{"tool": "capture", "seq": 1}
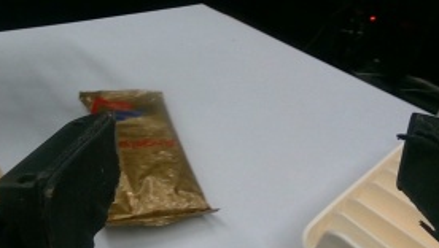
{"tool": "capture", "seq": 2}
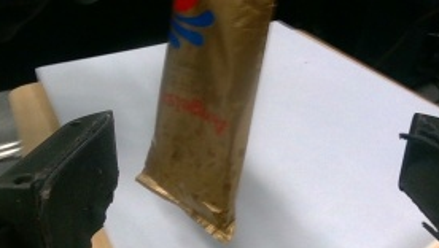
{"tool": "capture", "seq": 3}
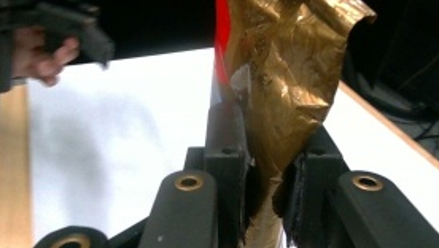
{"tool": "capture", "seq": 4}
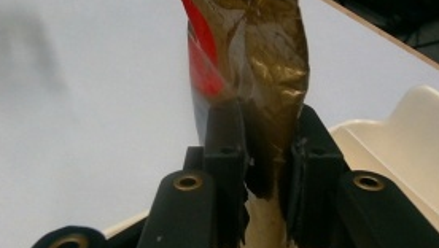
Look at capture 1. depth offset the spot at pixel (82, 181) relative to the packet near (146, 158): -0.231 metres
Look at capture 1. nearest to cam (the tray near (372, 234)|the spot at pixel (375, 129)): The tray near (372, 234)
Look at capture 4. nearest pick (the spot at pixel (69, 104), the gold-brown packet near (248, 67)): The gold-brown packet near (248, 67)
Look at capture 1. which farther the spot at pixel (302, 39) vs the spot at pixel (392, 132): The spot at pixel (302, 39)
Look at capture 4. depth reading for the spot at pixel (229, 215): 0.080 metres
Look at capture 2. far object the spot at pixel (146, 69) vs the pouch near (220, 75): The spot at pixel (146, 69)
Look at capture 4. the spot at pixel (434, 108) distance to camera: 0.192 metres
